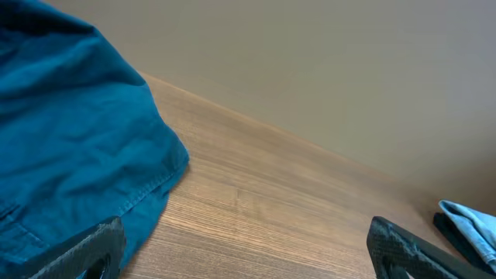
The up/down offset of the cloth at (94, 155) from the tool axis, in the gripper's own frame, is 0.06 m down.
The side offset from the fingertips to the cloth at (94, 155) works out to 0.16 m left.
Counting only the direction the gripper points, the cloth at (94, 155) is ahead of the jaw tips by 0.15 m.
